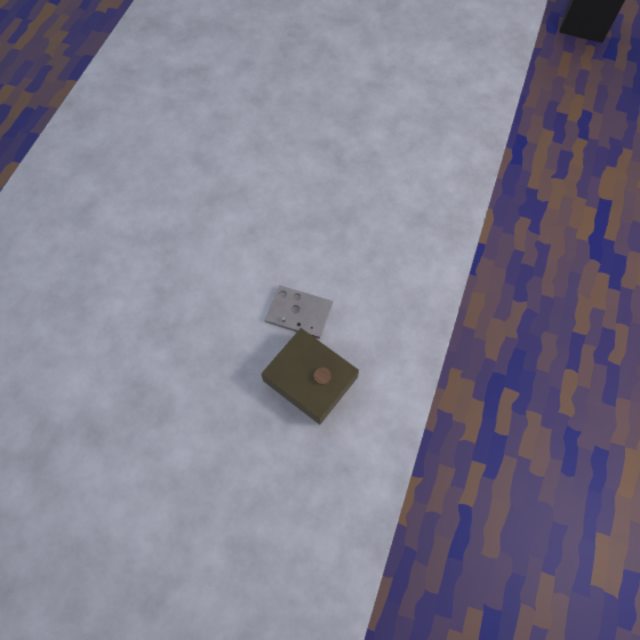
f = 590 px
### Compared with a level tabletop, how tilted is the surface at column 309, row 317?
Around 0°

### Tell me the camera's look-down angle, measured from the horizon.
Around 66°

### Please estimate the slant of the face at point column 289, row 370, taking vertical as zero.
Around 90°

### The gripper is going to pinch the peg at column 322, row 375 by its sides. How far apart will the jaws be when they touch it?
Around 1.0 in

